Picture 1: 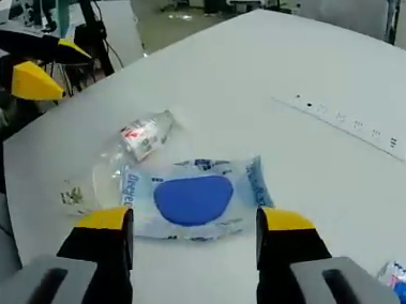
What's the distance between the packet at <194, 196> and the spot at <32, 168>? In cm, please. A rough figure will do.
35 cm.
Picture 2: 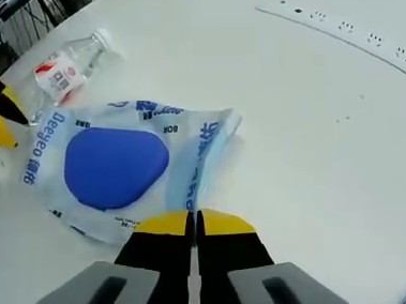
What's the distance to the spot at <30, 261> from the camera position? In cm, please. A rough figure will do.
15 cm.
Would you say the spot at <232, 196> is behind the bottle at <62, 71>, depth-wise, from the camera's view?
No.
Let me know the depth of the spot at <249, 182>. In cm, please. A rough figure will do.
16 cm.
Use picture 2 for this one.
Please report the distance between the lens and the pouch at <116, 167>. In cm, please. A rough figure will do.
17 cm.
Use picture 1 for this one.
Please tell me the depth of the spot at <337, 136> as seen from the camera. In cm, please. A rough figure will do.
35 cm.
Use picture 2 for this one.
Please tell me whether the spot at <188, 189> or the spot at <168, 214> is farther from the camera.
The spot at <188, 189>.
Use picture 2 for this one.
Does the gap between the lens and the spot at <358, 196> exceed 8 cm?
Yes.
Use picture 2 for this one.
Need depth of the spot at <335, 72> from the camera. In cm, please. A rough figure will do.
18 cm.
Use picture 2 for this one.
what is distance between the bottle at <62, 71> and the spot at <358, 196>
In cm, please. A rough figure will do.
32 cm.
